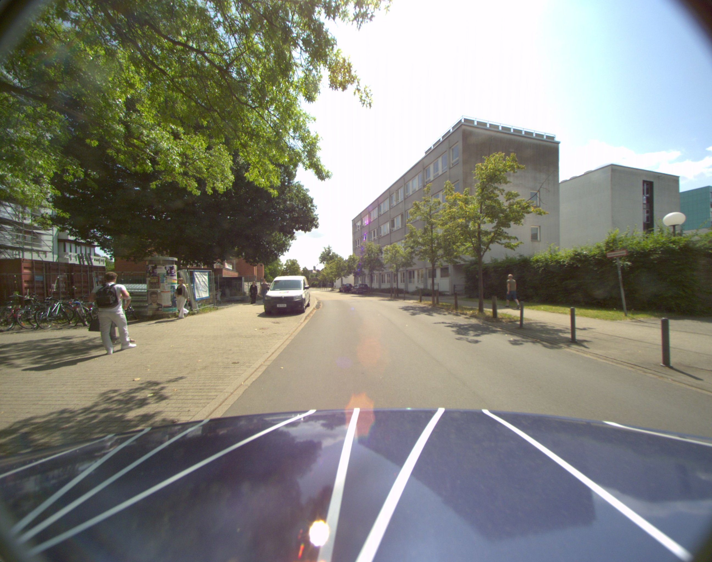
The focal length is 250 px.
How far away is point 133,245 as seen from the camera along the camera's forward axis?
81.1 feet

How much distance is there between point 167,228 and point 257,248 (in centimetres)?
760

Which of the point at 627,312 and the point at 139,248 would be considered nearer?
the point at 627,312

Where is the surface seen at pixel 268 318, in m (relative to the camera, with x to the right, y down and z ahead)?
(-3.94, 1.53, 11.03)

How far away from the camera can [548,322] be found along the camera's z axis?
357 inches

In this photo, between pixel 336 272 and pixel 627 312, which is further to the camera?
pixel 336 272

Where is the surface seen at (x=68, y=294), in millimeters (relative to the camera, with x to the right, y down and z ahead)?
(-14325, 521, 12406)

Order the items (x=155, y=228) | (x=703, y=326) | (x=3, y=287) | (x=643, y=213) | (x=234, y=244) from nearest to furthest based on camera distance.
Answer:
(x=703, y=326) → (x=3, y=287) → (x=155, y=228) → (x=234, y=244) → (x=643, y=213)

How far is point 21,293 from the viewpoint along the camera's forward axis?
1013 cm

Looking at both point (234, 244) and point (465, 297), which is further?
point (234, 244)

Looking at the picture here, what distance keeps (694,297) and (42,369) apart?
20.1 meters

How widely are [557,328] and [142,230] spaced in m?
24.9

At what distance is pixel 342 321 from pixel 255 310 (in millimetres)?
6127

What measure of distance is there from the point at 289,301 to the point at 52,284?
11.1 metres

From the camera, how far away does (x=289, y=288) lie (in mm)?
13389

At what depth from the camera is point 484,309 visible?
13009mm

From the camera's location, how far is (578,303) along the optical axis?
42.6 ft

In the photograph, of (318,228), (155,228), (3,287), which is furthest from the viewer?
(318,228)

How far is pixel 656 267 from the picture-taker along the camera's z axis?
978 centimetres

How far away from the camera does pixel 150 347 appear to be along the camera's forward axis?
6.42 m

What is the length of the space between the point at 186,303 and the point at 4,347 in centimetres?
430

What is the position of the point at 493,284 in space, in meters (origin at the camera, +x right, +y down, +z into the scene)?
(9.56, 0.09, 17.61)

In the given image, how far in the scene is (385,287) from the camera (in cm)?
3546
